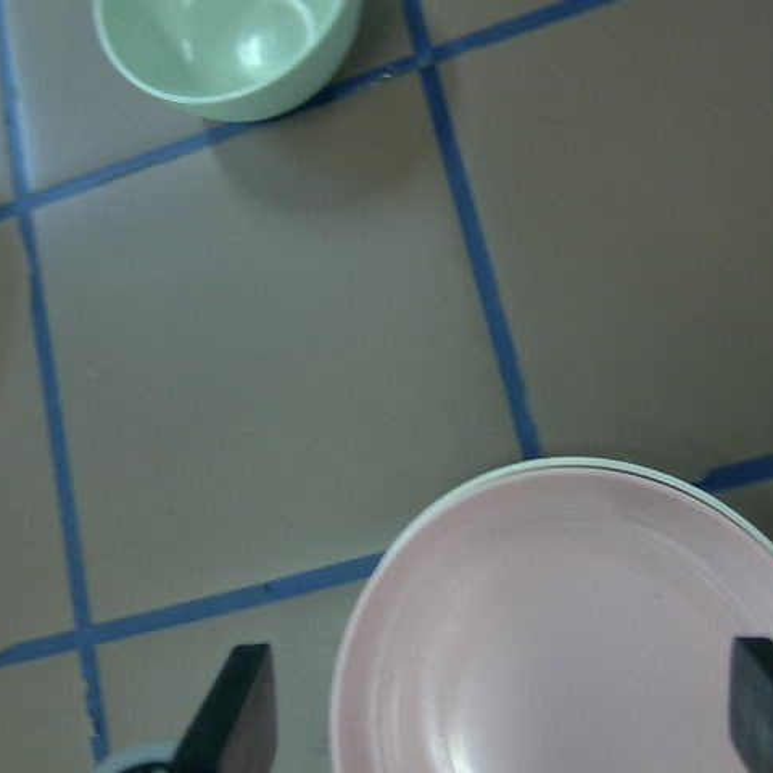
How distant is the pink plate at <548, 624> from the gripper fingertips?
17.3 cm
